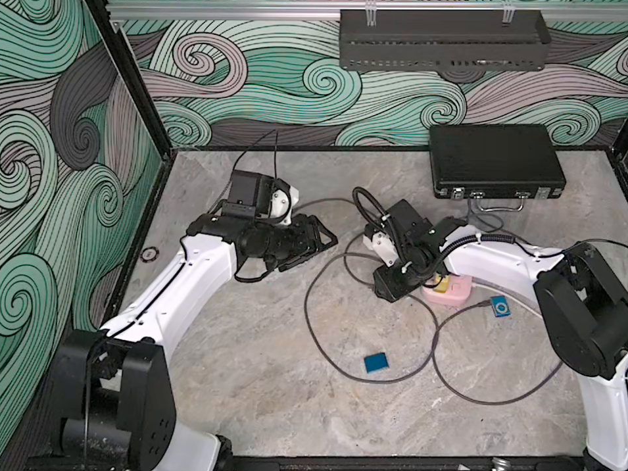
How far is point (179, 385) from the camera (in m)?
0.855
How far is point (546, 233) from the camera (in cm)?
107.3
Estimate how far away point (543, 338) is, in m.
0.914
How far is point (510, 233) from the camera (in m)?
1.073
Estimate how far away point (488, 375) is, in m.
0.868
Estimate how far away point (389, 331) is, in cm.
92.3
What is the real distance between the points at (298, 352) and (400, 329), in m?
0.197
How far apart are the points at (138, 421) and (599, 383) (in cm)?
49.0
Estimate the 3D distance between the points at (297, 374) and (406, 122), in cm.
65.8
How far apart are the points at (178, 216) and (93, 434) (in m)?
0.709
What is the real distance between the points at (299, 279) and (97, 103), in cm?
55.1
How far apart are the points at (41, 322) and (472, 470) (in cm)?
76.5
